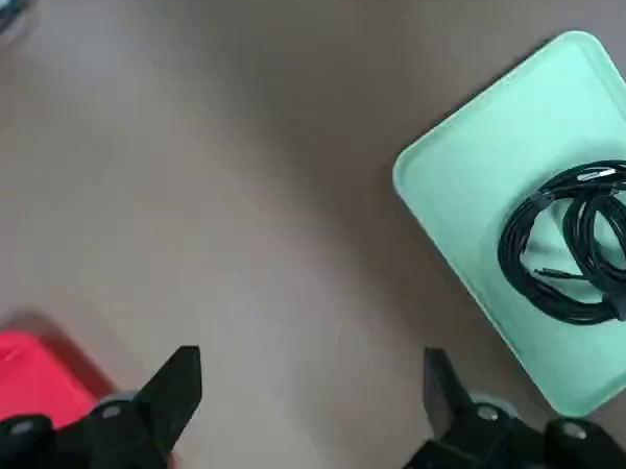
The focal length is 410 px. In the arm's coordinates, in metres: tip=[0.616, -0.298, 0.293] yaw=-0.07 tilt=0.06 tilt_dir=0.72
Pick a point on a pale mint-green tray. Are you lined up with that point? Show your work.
Pale mint-green tray: at (561, 112)
Going straight down, the gripper lands at: (321, 248)
Gap right in the picture: about 0.259 m
Gap up in the picture: about 0.148 m
Picture right, in the arm's axes = (cos(yaw), sin(yaw)) = (cos(-0.07), sin(-0.07)) = (0.998, -0.070)
Picture up, in the arm's axes = (-sin(yaw), cos(yaw)) = (0.070, 0.998)
Move = gap right * picture right + gap up * picture up = 0.259 * (0.998, -0.070) + 0.148 * (0.070, 0.998) = (0.269, 0.130) m
New position = tip + move = (0.616, -0.298) + (0.269, 0.130) = (0.885, -0.168) m
Length of the move = sqrt(0.269^2 + 0.130^2) = 0.299 m
Lined up (within 0.02 m)? 0.299 >= 0.02, so no
